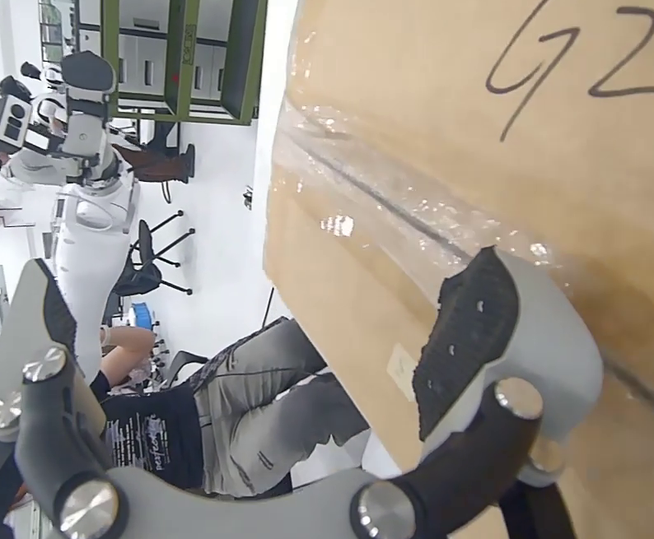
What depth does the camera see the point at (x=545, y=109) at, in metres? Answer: 0.118
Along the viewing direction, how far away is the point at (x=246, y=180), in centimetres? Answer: 226.0
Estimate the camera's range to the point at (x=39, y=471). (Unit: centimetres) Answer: 6.0
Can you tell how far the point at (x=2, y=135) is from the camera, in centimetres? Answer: 38.7
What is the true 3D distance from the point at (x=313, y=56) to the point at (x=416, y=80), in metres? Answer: 0.081
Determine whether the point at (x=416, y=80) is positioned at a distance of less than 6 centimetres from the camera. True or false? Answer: false
